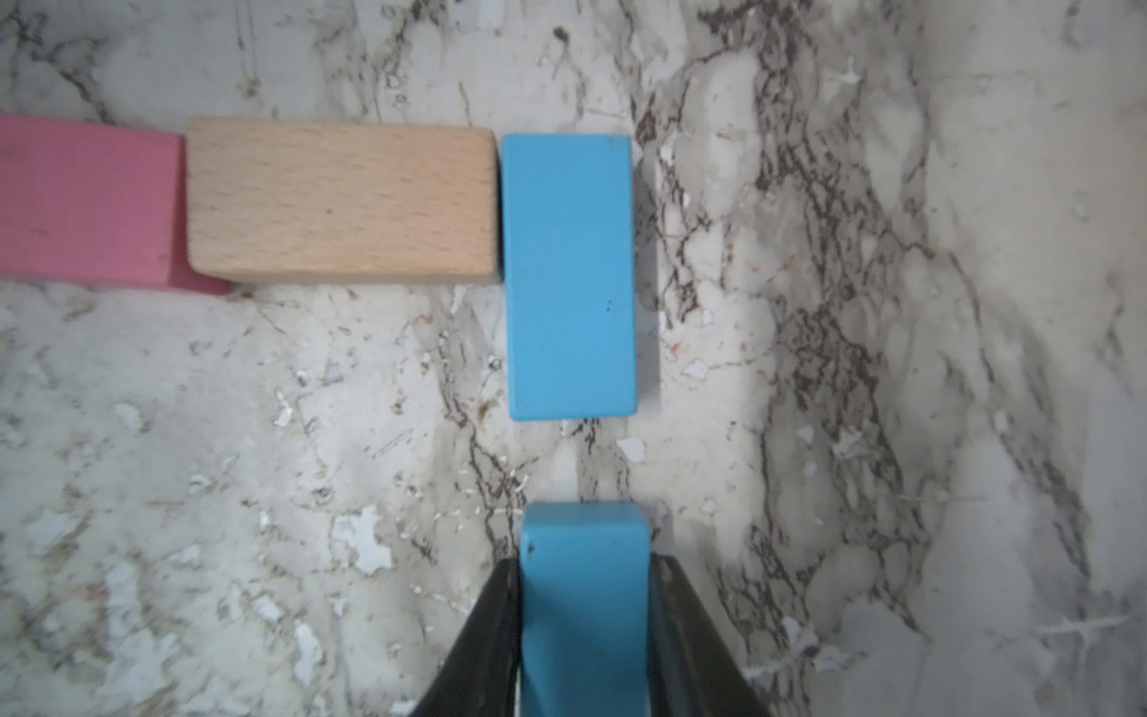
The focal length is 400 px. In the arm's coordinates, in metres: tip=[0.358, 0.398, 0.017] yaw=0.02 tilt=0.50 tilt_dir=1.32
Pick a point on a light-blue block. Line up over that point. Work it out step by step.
Light-blue block: at (583, 558)
Where the gripper would land: (578, 585)
Error right in the picture ≈ 0.000 m
Error up in the picture ≈ 0.010 m
Picture right, in the arm's axes = (cos(yaw), sin(yaw)) = (cos(0.02), sin(0.02)) = (1.000, 0.020)
Picture up, in the arm's axes = (-sin(yaw), cos(yaw)) = (-0.020, 1.000)
Move = error right × picture right + error up × picture up = 0.000 × (1.000, 0.020) + 0.010 × (-0.020, 1.000) = (0.000, 0.010) m
Goal = tip + move = (0.358, 0.398) + (0.000, 0.010) = (0.358, 0.408) m
Distance to move = √(0.000² + 0.010²) = 0.010 m
Lined up to begin with (within 0.02 m)? 0.010 < 0.02, so yes
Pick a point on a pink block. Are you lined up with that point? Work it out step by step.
Pink block: at (121, 165)
Where the gripper would land: (578, 585)
Error right in the picture ≈ -0.091 m
Error up in the picture ≈ 0.085 m
Picture right, in the arm's axes = (cos(yaw), sin(yaw)) = (cos(0.02), sin(0.02)) = (1.000, 0.020)
Picture up, in the arm's axes = (-sin(yaw), cos(yaw)) = (-0.020, 1.000)
Move = error right × picture right + error up × picture up = -0.091 × (1.000, 0.020) + 0.085 × (-0.020, 1.000) = (-0.093, 0.083) m
Goal = tip + move = (0.358, 0.398) + (-0.093, 0.083) = (0.265, 0.481) m
Distance to move = √((-0.093)² + 0.083²) = 0.125 m
Lined up (within 0.02 m)? 0.125 ≥ 0.02, so no
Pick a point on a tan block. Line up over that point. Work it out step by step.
Tan block: at (320, 202)
Where the gripper would land: (578, 585)
Error right in the picture ≈ -0.054 m
Error up in the picture ≈ 0.079 m
Picture right, in the arm's axes = (cos(yaw), sin(yaw)) = (cos(0.02), sin(0.02)) = (1.000, 0.020)
Picture up, in the arm's axes = (-sin(yaw), cos(yaw)) = (-0.020, 1.000)
Move = error right × picture right + error up × picture up = -0.054 × (1.000, 0.020) + 0.079 × (-0.020, 1.000) = (-0.056, 0.078) m
Goal = tip + move = (0.358, 0.398) + (-0.056, 0.078) = (0.302, 0.476) m
Distance to move = √((-0.056)² + 0.078²) = 0.096 m
Lined up to begin with (within 0.02 m)? 0.096 ≥ 0.02, so no
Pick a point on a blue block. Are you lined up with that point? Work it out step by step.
Blue block: at (567, 177)
Where the gripper would land: (578, 585)
Error right in the picture ≈ -0.004 m
Error up in the picture ≈ 0.087 m
Picture right, in the arm's axes = (cos(yaw), sin(yaw)) = (cos(0.02), sin(0.02)) = (1.000, 0.020)
Picture up, in the arm's axes = (-sin(yaw), cos(yaw)) = (-0.020, 1.000)
Move = error right × picture right + error up × picture up = -0.004 × (1.000, 0.020) + 0.087 × (-0.020, 1.000) = (-0.006, 0.087) m
Goal = tip + move = (0.358, 0.398) + (-0.006, 0.087) = (0.352, 0.485) m
Distance to move = √((-0.006)² + 0.087²) = 0.087 m
Lined up (within 0.02 m)? 0.087 ≥ 0.02, so no
